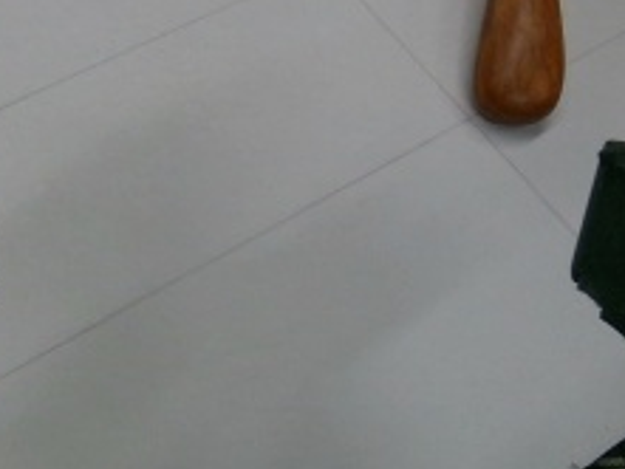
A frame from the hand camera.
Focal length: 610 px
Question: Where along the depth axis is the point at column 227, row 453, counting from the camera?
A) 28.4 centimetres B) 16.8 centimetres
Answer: B

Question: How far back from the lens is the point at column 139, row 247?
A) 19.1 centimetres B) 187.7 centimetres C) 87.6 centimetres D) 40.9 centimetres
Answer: A

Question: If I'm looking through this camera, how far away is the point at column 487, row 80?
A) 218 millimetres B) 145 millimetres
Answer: A

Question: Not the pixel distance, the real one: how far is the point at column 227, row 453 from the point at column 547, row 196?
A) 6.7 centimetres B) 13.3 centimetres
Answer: B

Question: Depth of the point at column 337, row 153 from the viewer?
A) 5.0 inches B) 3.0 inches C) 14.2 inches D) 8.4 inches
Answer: D

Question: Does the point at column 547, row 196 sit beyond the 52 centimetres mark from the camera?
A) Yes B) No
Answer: B

